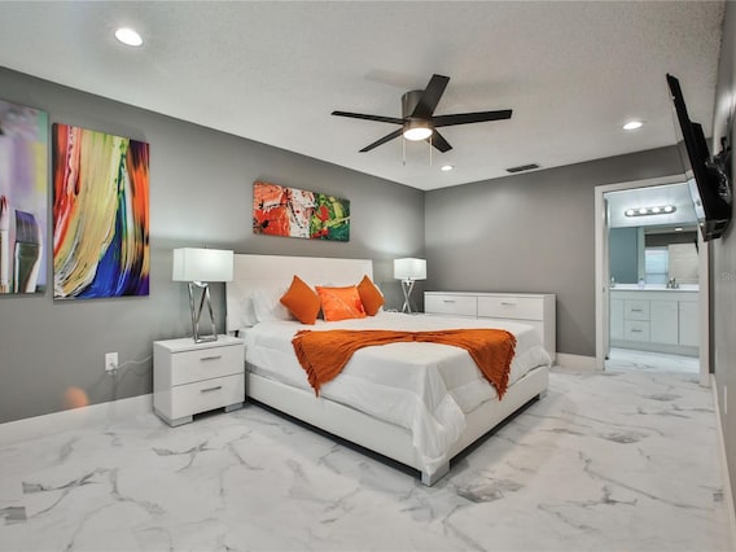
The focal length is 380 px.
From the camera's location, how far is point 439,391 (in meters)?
2.12

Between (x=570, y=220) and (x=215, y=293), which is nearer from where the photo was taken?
(x=215, y=293)

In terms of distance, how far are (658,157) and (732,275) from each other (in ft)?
10.7

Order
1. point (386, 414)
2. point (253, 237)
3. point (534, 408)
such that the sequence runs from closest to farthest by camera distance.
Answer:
1. point (386, 414)
2. point (534, 408)
3. point (253, 237)

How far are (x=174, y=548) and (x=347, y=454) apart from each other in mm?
1083

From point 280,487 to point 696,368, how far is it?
5.01 m

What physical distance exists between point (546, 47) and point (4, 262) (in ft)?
12.2

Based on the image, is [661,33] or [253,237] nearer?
[661,33]

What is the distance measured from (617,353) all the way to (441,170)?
365 cm

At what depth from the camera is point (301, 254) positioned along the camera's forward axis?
4387mm

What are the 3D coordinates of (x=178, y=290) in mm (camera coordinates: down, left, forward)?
(132, 1677, 3323)

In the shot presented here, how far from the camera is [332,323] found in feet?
12.2

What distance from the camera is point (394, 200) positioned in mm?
5644

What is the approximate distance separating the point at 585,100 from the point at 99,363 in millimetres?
4301

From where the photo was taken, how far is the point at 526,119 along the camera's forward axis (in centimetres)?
346

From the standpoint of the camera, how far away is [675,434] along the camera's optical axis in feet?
9.11

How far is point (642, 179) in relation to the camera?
4.34 m

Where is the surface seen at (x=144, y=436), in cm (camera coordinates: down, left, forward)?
(112, 157, 264)

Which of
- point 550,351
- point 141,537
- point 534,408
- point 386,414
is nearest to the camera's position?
point 141,537

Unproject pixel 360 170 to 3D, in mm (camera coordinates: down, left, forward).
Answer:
(-1372, 104, 5004)

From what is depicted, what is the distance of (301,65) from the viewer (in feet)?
8.28

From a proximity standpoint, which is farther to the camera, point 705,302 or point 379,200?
point 379,200

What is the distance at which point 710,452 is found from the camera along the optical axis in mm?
2492
